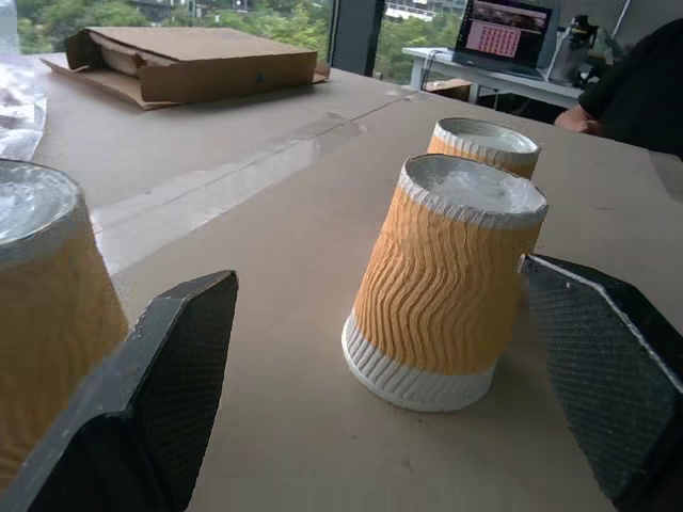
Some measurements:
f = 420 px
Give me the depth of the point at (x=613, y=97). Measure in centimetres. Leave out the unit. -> 85.3
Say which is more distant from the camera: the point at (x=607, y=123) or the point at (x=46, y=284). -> point at (x=607, y=123)
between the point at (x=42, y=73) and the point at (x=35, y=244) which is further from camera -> point at (x=42, y=73)
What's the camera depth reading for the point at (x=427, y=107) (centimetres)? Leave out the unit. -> 56.6
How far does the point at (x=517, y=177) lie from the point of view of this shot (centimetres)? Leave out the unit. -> 15.3
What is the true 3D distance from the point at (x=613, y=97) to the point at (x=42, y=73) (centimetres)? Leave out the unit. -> 97.6
